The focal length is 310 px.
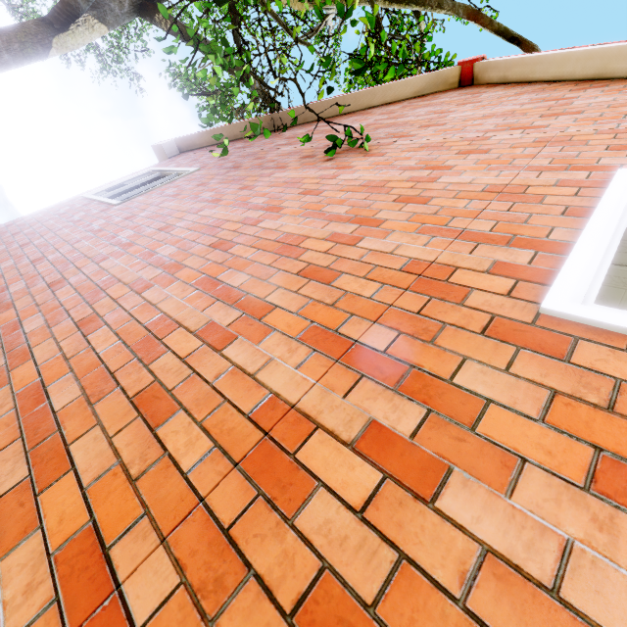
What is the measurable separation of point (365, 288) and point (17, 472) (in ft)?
5.11

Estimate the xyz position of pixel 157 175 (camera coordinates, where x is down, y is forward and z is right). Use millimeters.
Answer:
(-2542, 5789, -2885)

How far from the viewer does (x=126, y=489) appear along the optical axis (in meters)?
0.99

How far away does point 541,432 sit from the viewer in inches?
33.1

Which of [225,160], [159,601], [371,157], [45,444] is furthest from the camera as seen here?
[225,160]

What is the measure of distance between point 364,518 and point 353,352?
57 centimetres

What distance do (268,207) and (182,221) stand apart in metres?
0.92

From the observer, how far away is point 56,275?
2.70 meters

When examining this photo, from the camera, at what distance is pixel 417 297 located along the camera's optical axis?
1.38 m

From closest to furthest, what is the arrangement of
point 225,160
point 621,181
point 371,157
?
point 621,181, point 371,157, point 225,160

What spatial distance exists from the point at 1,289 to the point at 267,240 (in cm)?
249

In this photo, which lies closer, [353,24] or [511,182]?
[511,182]

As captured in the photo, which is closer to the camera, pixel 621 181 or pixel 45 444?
pixel 45 444

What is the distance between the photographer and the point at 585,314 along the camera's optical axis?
107 cm

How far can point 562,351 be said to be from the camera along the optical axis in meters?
1.01

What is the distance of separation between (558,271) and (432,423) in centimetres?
91

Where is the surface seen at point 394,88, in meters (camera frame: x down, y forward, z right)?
(-3.94, 5.50, 1.42)

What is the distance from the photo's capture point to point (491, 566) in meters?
0.66

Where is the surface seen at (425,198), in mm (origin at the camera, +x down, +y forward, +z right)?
(-796, 2168, 776)

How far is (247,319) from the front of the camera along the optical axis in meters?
1.55

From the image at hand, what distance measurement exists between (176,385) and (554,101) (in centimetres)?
446

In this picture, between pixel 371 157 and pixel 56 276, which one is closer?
pixel 56 276

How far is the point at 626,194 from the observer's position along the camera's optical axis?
5.24 feet
